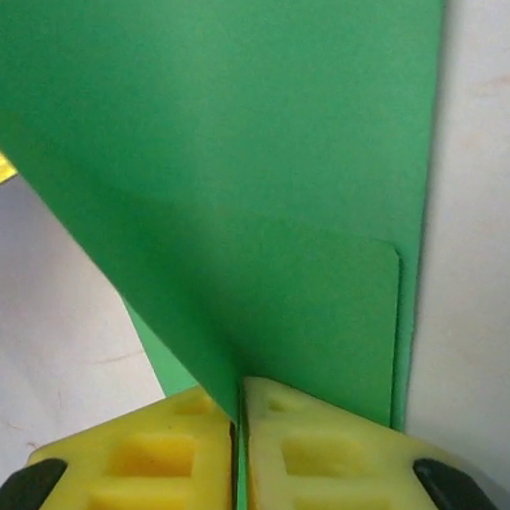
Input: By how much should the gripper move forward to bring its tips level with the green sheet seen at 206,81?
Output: approximately 1.9 cm
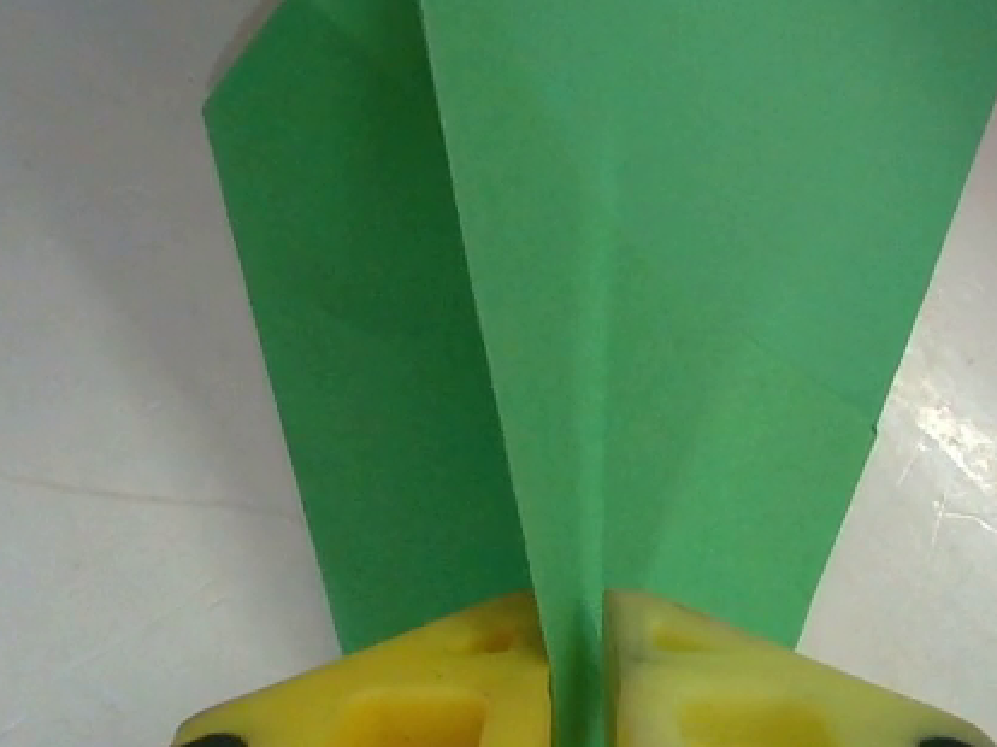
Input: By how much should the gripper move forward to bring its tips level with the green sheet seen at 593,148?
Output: approximately 5.4 cm
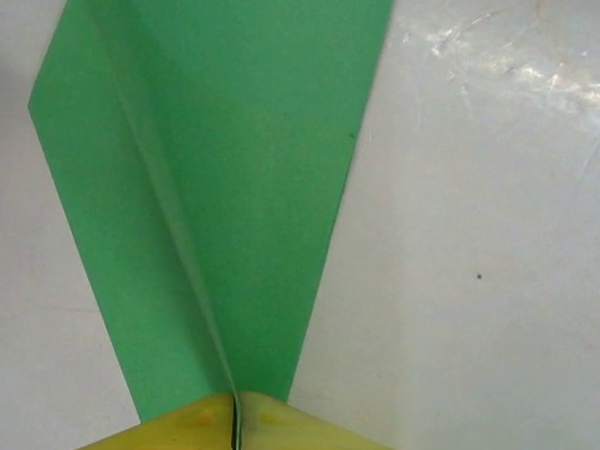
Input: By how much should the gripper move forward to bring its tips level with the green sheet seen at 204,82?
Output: approximately 5.6 cm
